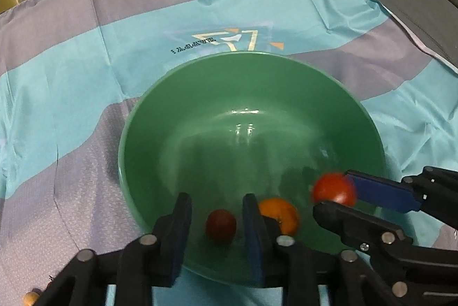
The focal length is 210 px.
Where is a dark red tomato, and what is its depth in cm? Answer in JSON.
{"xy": [220, 225], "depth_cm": 15.9}
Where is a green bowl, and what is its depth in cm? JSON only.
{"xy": [183, 99], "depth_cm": 20.7}
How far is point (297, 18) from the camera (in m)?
0.41
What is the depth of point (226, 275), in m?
0.10
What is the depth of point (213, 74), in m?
0.21
